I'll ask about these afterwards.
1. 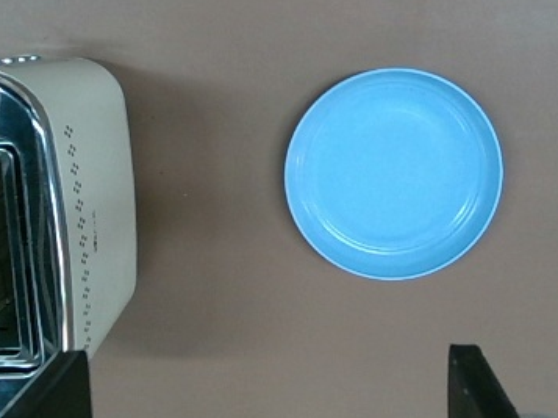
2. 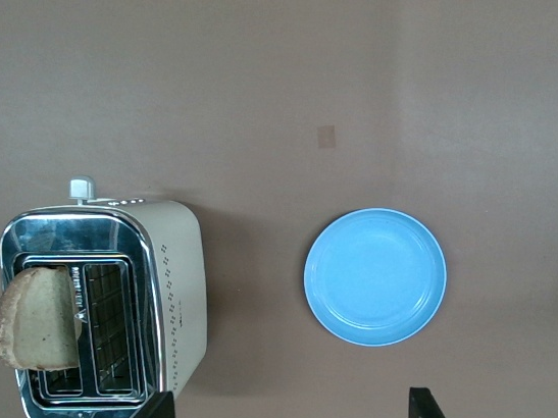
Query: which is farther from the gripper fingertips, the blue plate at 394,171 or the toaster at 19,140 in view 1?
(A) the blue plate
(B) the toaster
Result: A
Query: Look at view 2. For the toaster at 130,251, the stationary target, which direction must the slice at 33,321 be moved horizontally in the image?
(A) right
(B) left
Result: A
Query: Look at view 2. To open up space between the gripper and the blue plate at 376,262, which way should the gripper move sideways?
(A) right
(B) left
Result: B
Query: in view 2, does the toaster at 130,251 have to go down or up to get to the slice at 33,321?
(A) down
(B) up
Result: A
